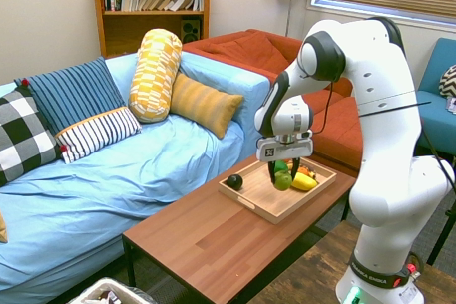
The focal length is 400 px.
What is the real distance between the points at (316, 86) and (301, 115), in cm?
17.7
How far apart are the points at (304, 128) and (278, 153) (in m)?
0.177
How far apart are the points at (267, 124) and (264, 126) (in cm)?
1.4
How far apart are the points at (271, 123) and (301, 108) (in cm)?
11.0
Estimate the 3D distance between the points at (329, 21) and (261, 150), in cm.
51.3
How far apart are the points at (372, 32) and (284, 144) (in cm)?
56.7
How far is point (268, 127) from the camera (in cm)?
119.7
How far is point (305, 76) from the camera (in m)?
1.022
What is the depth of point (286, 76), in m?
1.061
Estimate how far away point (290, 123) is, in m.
1.207
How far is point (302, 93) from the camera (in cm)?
106.8
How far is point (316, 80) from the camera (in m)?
1.014
